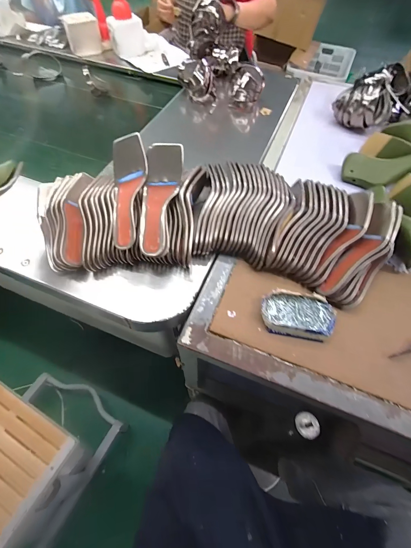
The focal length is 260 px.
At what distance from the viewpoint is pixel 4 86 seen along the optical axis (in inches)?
46.46

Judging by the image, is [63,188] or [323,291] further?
[63,188]

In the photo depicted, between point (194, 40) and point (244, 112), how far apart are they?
11.87 inches

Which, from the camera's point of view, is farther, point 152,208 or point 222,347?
point 152,208

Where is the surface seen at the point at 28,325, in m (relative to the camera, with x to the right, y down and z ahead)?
(-0.849, 0.248, 1.263)

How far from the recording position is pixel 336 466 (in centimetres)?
66.4

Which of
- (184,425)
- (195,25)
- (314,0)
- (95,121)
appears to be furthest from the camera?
(314,0)

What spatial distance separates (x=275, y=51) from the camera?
2.012m

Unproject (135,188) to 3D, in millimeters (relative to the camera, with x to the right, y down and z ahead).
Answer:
(-142, -175, 539)

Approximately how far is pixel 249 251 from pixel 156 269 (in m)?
0.206

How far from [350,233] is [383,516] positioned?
0.458 metres

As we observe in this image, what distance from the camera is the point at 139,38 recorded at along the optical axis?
1.068 metres

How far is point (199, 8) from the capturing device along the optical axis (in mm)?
849

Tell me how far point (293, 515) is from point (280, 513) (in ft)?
0.068

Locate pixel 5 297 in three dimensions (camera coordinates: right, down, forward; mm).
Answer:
(-950, 109, 1249)

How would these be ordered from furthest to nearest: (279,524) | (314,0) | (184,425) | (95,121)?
(314,0) > (95,121) > (184,425) > (279,524)

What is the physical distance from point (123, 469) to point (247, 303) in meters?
0.872

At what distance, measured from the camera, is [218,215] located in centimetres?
56.6

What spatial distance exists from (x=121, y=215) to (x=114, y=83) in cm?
98.0

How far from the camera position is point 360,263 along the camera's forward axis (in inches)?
19.30

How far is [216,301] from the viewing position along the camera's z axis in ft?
1.708

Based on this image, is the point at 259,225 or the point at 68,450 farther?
the point at 68,450

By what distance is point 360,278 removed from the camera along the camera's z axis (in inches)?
19.98
